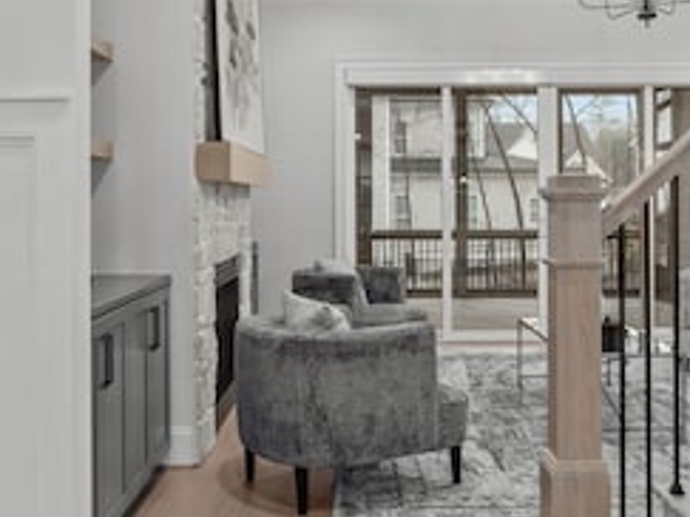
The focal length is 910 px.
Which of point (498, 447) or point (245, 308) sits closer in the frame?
point (498, 447)

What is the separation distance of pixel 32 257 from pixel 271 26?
17.4 feet

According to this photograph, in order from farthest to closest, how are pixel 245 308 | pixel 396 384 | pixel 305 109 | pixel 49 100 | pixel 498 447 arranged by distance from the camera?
pixel 305 109
pixel 245 308
pixel 498 447
pixel 396 384
pixel 49 100

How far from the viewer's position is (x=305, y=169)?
723cm

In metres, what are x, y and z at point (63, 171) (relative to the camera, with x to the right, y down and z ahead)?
(-0.70, -0.22, 2.27)

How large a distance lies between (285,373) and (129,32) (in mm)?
1756

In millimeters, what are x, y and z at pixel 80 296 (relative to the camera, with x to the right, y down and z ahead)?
(-669, 94, 2325)

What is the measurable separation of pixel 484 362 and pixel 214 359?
8.92 feet

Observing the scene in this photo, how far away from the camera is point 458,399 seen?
3.54m

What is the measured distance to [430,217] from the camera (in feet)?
24.5

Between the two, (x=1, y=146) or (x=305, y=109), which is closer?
(x=1, y=146)

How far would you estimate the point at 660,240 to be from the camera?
819 cm

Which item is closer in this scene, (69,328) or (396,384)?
(69,328)

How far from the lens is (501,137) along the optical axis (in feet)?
24.5

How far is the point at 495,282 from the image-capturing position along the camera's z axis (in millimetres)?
7540

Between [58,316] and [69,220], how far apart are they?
240mm

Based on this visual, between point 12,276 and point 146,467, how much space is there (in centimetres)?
138

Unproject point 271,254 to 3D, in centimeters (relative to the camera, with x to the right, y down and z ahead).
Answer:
(-58, -4, 723)

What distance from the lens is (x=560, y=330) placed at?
2.28 meters

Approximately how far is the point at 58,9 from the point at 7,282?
0.69 m

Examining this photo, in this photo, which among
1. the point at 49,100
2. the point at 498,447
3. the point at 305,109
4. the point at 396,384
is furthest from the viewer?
the point at 305,109

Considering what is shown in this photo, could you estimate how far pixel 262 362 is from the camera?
10.8 ft

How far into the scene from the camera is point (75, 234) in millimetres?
2281
